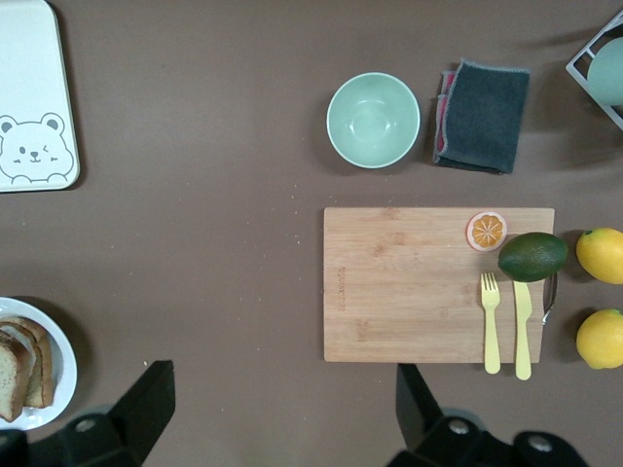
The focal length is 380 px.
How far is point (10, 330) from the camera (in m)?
0.569
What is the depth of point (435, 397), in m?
0.595
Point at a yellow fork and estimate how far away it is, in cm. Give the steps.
Pixel: (490, 292)
Endpoints: (490, 273), (490, 373)
Span in the image = 373 − 273 = 100 px
Actual span ≈ 15.4 cm
Depth = focal length × actual span / span in the image = 380 × 15.4 / 100 = 58.5 cm
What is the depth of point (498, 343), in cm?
56.5
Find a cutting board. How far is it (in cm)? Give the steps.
Pixel: (403, 268)
Endpoints: (438, 208), (438, 362)
Span in the image = 362 − 208 = 154 px
Actual span ≈ 23.6 cm
Depth = focal length × actual span / span in the image = 380 × 23.6 / 154 = 58.2 cm
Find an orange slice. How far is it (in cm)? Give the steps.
Pixel: (488, 229)
Endpoints: (466, 231), (506, 231)
Span in the image = 506 − 466 = 40 px
Actual span ≈ 5.6 cm
Depth = focal length × actual span / span in the image = 380 × 5.6 / 40 = 53.2 cm
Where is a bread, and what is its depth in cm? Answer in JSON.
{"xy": [18, 381], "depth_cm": 54.7}
